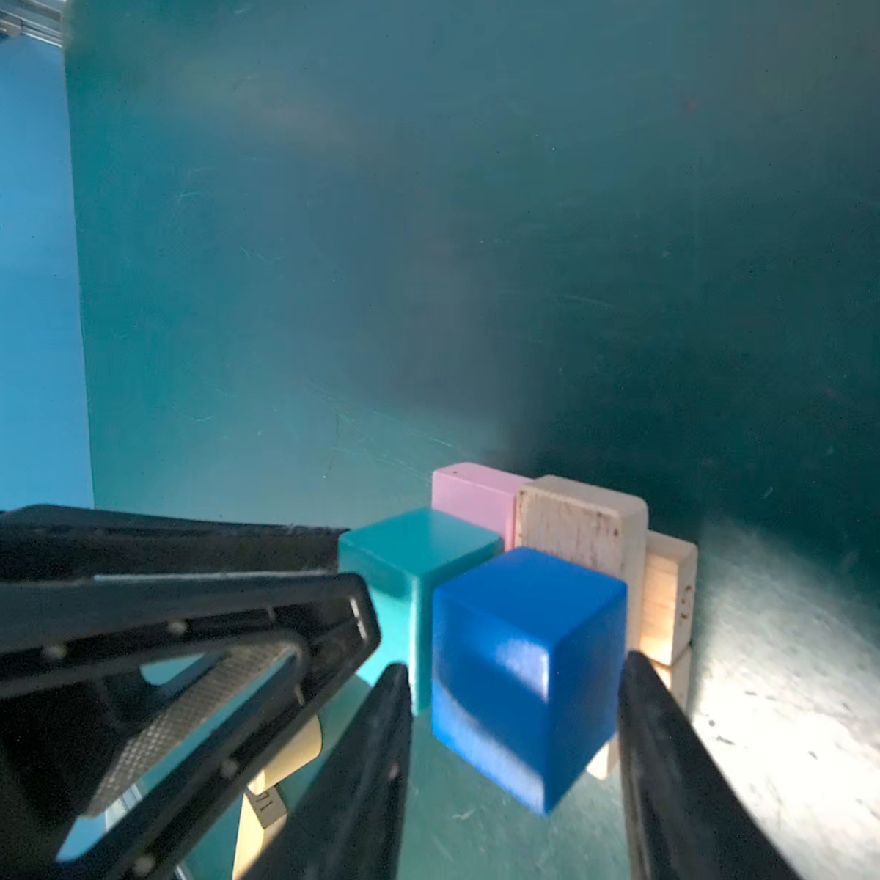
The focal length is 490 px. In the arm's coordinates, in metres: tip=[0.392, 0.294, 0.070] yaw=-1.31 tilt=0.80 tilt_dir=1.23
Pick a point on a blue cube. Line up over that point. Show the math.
Blue cube: at (517, 655)
Spot straight below the gripper: (495, 687)
Offset right in the picture ≈ 0.008 m
Offset up in the picture ≈ 0.010 m
Picture right, in the arm's axes = (cos(yaw), sin(yaw)) = (cos(-1.31), sin(-1.31)) = (0.258, -0.966)
Picture up, in the arm's axes = (-sin(yaw), cos(yaw)) = (0.966, 0.258)
Move = offset right × picture right + offset up × picture up = 0.008 × (0.258, -0.966) + 0.010 × (0.966, 0.258) = (0.012, -0.005) m
Target = tip + move = (0.392, 0.294) + (0.012, -0.005) = (0.404, 0.289) m
Length of the move = √(0.012² + (-0.005)²) = 0.013 m
Lined up before moving (within 0.02 m)? 0.013 < 0.02, so yes
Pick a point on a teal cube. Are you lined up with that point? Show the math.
Teal cube: at (409, 556)
Spot straight below the gripper: (495, 687)
Offset right in the picture ≈ -0.027 m
Offset up in the picture ≈ 0.018 m
Picture right, in the arm's axes = (cos(yaw), sin(yaw)) = (cos(-1.31), sin(-1.31)) = (0.258, -0.966)
Picture up, in the arm's axes = (-sin(yaw), cos(yaw)) = (0.966, 0.258)
Move = offset right × picture right + offset up × picture up = -0.027 × (0.258, -0.966) + 0.018 × (0.966, 0.258) = (0.010, 0.031) m
Target = tip + move = (0.392, 0.294) + (0.010, 0.031) = (0.402, 0.325) m
Length of the move = √(0.010² + 0.031²) = 0.033 m
Lined up (within 0.02 m)? 0.033 ≥ 0.02, so no
